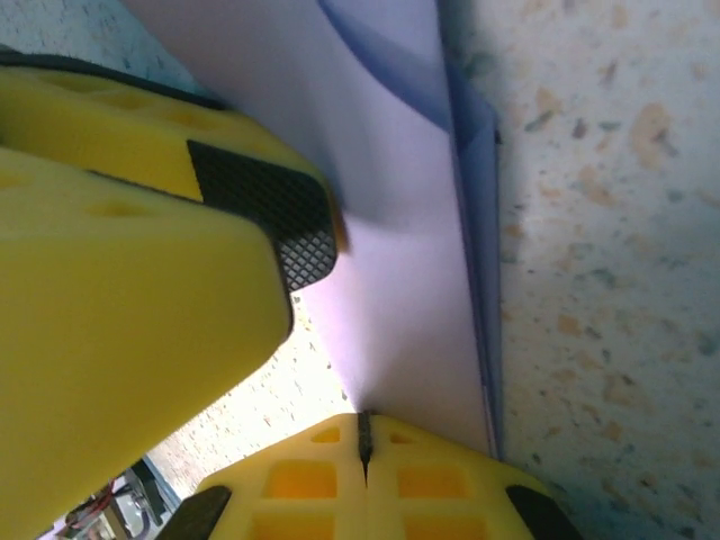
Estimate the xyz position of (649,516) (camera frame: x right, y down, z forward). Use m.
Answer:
(0.037, 0.031, 0.056)

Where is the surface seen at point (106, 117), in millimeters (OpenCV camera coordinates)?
(-38, -24, 65)

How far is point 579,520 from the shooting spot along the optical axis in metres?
0.06

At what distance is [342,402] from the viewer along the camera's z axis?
100 millimetres

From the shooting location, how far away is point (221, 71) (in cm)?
8.3

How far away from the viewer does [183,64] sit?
0.302 feet

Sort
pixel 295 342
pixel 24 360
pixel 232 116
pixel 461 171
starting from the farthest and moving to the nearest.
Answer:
pixel 295 342, pixel 232 116, pixel 461 171, pixel 24 360

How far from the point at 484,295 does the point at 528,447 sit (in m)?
0.03

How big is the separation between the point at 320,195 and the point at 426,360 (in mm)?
31

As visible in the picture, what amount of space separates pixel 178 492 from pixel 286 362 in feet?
0.84

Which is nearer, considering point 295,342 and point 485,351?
point 485,351

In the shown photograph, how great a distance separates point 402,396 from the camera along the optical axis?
81mm

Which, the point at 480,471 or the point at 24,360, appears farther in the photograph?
the point at 480,471

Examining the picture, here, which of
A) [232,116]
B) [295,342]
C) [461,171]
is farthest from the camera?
[295,342]

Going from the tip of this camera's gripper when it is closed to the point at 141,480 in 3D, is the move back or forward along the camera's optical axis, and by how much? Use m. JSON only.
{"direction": "forward", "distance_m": 0.275}

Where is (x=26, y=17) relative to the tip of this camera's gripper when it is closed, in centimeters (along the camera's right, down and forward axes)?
(-12.5, -13.0, 6.9)

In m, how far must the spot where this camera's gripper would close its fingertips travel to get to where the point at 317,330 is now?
0.03

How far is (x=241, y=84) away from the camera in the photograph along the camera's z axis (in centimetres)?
8.0

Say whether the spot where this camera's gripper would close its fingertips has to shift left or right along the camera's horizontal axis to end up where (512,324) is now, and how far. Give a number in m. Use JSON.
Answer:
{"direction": "right", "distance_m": 0.019}

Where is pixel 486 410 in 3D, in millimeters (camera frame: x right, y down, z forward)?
(19, 21, 67)

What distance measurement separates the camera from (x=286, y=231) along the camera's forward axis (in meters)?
0.07

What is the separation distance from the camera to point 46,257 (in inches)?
1.31

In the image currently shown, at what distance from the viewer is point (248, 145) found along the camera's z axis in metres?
0.07

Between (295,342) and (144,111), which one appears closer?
(144,111)

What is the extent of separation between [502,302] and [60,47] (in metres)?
0.17

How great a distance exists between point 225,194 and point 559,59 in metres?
0.05

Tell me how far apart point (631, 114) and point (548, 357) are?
0.03 metres
